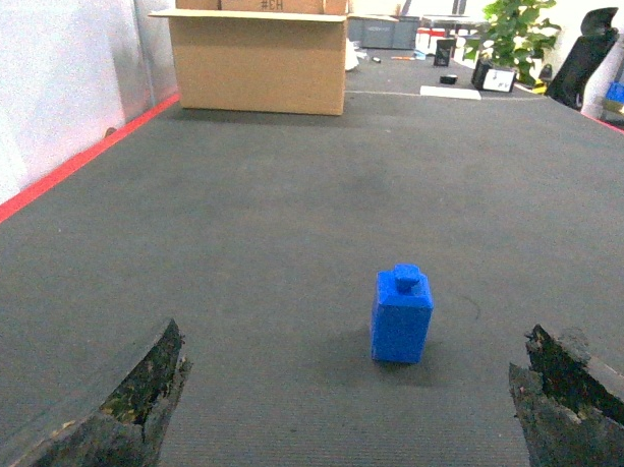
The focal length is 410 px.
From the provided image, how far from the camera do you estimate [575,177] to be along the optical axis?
81.3 cm

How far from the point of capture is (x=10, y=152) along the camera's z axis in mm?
688

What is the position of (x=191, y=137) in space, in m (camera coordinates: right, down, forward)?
(-0.276, -0.220, 0.962)

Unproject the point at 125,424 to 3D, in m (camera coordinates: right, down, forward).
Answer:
(-0.034, 0.035, 0.074)

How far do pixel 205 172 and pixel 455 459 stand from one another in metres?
0.634

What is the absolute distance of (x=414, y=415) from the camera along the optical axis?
0.328 metres

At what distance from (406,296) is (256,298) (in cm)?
18.0

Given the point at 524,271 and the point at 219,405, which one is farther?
the point at 524,271

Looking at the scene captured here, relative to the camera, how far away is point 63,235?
22.33 inches

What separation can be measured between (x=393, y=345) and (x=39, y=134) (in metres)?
0.732

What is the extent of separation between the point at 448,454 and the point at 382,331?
0.349ft

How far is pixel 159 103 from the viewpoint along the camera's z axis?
1249 millimetres

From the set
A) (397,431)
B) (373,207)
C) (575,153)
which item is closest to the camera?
(397,431)

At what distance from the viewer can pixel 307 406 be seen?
335 mm

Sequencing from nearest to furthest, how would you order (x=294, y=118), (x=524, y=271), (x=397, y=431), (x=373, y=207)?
1. (x=397, y=431)
2. (x=524, y=271)
3. (x=373, y=207)
4. (x=294, y=118)

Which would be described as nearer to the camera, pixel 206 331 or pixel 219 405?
pixel 219 405

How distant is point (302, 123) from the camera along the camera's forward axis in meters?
1.080

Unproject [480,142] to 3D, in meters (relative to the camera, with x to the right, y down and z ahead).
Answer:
(0.407, -0.219, 0.986)

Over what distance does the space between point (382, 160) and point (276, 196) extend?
0.931ft

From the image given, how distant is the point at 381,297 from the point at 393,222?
0.953 feet

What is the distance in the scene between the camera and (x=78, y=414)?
66 mm

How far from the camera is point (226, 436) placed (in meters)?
0.310

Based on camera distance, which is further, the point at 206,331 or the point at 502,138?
the point at 502,138
